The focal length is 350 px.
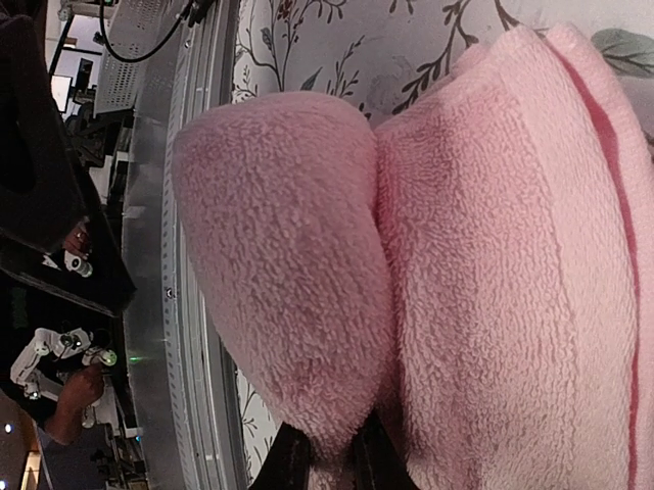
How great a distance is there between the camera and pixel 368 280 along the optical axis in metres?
0.085

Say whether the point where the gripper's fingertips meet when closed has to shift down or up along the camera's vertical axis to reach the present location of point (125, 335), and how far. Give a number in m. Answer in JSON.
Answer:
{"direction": "down", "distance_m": 0.137}

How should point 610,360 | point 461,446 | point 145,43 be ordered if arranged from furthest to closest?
point 145,43 > point 461,446 > point 610,360

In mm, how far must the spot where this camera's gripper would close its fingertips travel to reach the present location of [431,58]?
118

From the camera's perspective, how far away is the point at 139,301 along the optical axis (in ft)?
1.504

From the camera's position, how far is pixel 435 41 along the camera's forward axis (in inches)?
3.92

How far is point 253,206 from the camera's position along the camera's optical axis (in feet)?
0.272

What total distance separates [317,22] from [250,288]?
14.0 centimetres

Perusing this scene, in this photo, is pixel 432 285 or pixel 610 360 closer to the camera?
pixel 610 360

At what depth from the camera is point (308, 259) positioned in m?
0.082

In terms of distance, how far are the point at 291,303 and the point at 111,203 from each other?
0.888 m

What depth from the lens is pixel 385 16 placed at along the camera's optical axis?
0.382 feet

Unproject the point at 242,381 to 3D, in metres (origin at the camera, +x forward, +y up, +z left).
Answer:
(0.193, -0.083, 0.051)

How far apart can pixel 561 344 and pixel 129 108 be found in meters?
0.963

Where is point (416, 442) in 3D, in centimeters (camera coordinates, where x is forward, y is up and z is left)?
(8.3, -5.5, -2.4)

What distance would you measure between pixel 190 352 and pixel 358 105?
24.0 cm

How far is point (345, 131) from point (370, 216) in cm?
2.6

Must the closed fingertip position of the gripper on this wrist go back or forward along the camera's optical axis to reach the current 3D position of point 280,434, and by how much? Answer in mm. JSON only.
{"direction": "back", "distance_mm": 21}

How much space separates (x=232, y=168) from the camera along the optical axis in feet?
0.278

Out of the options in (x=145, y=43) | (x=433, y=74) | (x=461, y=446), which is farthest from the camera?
(x=145, y=43)

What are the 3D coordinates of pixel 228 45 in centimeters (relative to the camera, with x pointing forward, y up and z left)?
(24.3, 16.0, 8.1)

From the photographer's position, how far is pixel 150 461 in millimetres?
494

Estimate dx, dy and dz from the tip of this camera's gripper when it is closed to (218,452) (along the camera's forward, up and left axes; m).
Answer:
(0.134, -0.111, 0.087)

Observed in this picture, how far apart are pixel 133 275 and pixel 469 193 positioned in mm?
550

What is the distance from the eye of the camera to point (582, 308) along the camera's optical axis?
0.064m

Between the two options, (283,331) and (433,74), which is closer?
(283,331)

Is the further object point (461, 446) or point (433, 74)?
point (433, 74)
